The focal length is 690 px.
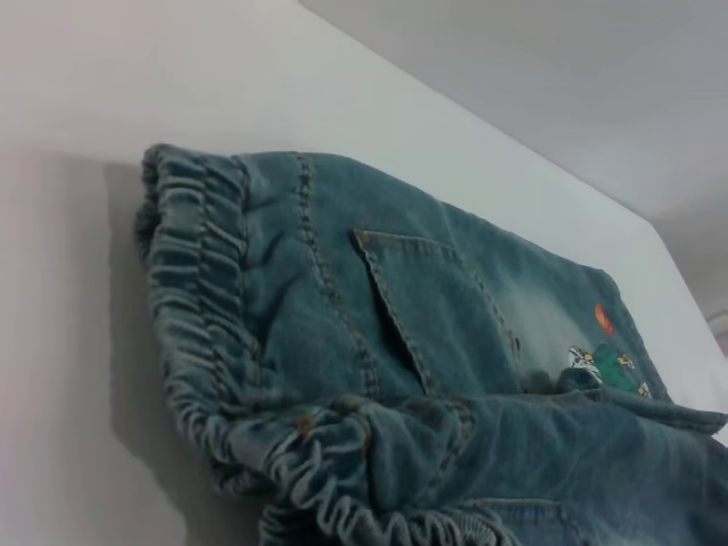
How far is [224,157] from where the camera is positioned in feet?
0.85

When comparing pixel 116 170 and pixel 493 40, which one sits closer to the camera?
pixel 116 170

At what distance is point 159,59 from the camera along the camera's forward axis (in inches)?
12.18

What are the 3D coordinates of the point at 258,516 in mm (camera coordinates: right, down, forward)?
(-32, 80, 231)

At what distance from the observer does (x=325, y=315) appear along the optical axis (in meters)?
0.27

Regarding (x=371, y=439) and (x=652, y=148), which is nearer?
(x=371, y=439)

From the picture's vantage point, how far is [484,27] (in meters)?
0.49

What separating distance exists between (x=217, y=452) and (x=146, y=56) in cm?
18.5

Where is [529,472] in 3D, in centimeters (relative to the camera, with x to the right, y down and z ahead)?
(7.5, 8.5, 30.3)

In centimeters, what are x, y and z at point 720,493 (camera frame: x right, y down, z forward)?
(23.2, 13.8, 44.5)

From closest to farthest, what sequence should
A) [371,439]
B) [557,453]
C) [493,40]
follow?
1. [371,439]
2. [557,453]
3. [493,40]

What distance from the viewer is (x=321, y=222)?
318 millimetres

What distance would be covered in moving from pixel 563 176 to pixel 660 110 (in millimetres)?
107

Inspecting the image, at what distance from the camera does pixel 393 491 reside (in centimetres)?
22.3

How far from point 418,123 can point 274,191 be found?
23.4 centimetres

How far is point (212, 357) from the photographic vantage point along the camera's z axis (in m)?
0.23

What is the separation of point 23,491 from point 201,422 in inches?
1.96

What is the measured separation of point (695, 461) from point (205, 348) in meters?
0.34

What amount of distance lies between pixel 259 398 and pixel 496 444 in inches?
4.12

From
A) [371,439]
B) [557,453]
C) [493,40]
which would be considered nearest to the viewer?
[371,439]

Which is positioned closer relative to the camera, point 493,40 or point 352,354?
point 352,354

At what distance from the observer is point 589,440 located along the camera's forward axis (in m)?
0.34

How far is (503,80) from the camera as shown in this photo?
55.3 cm
